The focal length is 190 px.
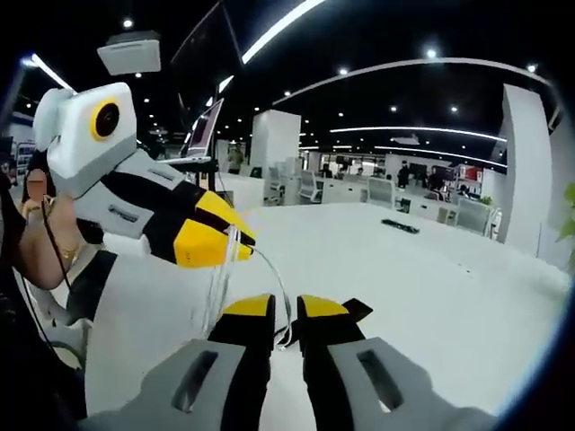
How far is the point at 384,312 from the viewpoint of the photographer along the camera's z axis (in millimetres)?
202

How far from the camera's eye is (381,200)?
2.271 meters

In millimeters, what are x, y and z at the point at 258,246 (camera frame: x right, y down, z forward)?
(-56, 65, 381)

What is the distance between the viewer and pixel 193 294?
0.210 metres

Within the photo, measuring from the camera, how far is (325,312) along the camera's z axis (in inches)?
3.44

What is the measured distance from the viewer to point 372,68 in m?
2.065

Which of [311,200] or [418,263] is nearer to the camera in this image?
[418,263]

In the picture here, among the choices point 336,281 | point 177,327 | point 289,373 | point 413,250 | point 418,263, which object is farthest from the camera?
point 413,250

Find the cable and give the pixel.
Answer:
[225,278]

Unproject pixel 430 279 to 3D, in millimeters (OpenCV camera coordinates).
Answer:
(275, 124, 268)

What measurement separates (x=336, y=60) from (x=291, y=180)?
254.3 centimetres

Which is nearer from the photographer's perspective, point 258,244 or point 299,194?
point 258,244

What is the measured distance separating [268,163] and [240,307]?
4.644 metres

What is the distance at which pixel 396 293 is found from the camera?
241mm

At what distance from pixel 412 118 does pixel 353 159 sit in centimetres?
209.5

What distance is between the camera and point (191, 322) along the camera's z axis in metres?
0.162

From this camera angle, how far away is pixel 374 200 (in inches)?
93.32

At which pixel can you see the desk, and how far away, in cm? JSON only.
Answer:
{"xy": [431, 278], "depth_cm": 27.1}

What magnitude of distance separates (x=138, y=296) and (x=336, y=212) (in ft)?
2.361
